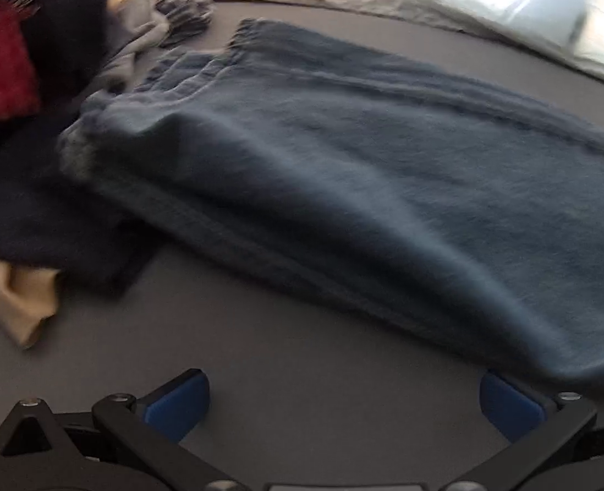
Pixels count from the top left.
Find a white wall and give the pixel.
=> I can't find the white wall in this picture.
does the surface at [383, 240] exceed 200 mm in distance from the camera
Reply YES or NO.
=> NO.
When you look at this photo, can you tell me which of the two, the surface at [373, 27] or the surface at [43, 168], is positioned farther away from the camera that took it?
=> The surface at [373, 27].
